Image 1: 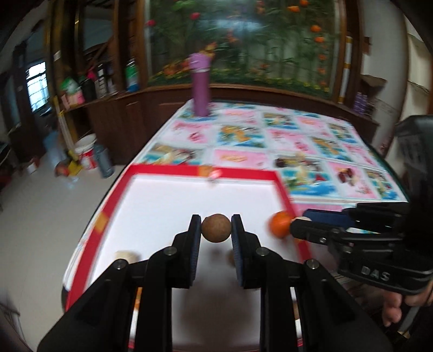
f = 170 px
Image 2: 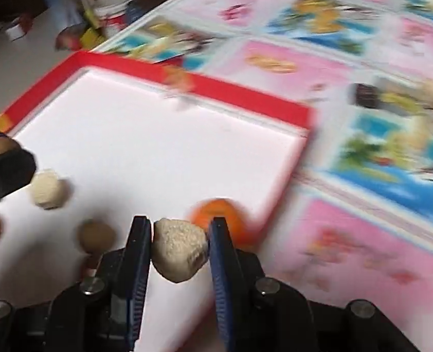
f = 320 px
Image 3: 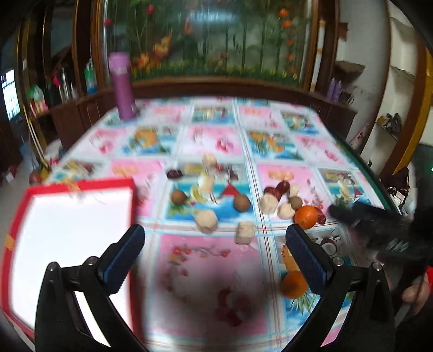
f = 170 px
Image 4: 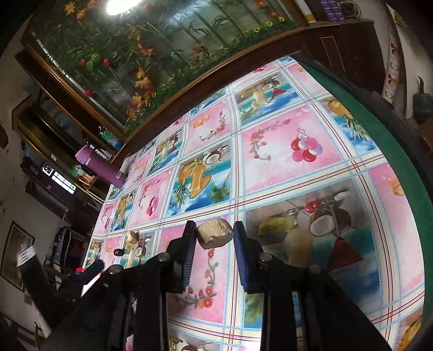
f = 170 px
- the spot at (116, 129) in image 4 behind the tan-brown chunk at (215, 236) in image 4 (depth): 47.3 inches.
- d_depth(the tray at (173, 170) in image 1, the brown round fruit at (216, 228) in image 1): 6.7 inches.
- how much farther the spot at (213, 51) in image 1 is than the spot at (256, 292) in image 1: 35.8 inches.
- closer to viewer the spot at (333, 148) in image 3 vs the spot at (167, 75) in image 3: The spot at (333, 148) in image 3.
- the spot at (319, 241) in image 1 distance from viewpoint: 4.3 inches.
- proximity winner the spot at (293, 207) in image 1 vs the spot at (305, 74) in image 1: The spot at (293, 207) in image 1.
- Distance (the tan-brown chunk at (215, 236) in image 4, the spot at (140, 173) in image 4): 17.8 inches.
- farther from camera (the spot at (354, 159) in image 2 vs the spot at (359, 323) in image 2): The spot at (354, 159) in image 2.
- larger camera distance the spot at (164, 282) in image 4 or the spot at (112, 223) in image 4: The spot at (112, 223) in image 4.
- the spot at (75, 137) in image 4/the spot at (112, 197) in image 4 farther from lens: The spot at (75, 137) in image 4.
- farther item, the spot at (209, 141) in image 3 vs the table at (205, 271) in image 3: The spot at (209, 141) in image 3.
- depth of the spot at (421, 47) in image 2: 11.0 inches.
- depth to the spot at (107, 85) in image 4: 39.8 inches.
